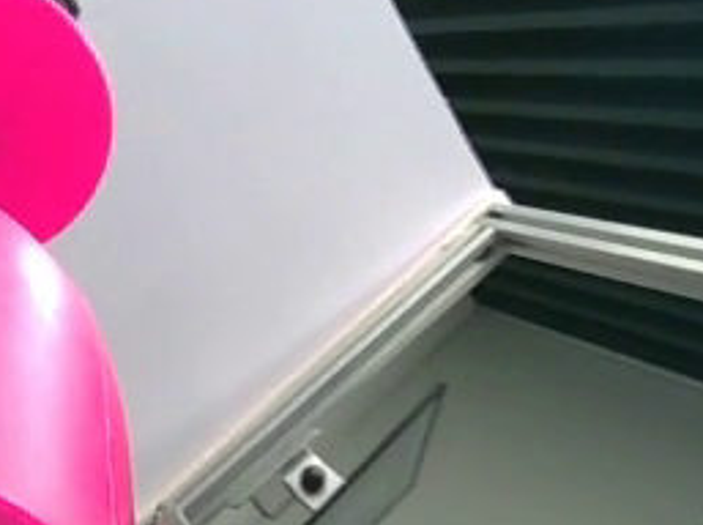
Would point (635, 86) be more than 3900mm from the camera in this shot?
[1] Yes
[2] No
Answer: 2
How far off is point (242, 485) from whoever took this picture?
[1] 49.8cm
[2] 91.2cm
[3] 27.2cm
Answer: 2
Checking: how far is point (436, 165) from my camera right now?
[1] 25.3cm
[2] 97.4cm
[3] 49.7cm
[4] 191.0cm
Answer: 2
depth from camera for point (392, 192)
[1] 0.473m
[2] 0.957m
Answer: 2
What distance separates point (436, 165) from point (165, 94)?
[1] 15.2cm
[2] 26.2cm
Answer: 2
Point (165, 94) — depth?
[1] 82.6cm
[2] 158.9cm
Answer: 1
